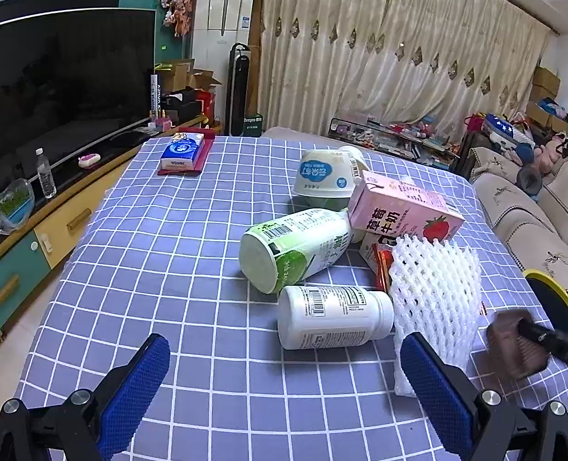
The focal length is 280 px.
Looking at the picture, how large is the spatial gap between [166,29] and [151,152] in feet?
6.828

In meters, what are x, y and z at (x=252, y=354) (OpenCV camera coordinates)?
(-0.024, 0.091, 0.195)

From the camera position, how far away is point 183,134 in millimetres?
438

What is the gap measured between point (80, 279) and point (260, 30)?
286.6cm

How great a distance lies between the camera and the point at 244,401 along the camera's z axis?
0.540 feet

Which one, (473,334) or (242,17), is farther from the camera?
(242,17)

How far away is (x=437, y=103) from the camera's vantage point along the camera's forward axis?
2.299 meters

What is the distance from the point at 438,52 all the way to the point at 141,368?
3007 mm

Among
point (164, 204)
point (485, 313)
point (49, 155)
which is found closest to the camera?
point (485, 313)

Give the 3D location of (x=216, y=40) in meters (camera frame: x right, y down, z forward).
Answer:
(-0.566, -1.648, 1.984)

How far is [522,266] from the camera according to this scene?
3.359 ft

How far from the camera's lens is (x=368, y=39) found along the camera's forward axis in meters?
2.154

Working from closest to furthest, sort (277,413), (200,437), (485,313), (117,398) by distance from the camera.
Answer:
(117,398) → (200,437) → (277,413) → (485,313)

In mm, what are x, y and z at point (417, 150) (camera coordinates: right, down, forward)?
(1197, -746, 2295)

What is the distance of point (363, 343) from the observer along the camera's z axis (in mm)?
195

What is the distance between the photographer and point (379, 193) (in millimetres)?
241

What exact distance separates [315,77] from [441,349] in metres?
2.818

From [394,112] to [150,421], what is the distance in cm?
296.0

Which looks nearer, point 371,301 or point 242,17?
point 371,301

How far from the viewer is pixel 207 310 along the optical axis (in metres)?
0.221

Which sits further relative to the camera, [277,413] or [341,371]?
[341,371]

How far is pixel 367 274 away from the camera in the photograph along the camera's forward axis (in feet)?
0.921

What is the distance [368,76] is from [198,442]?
115.15 inches
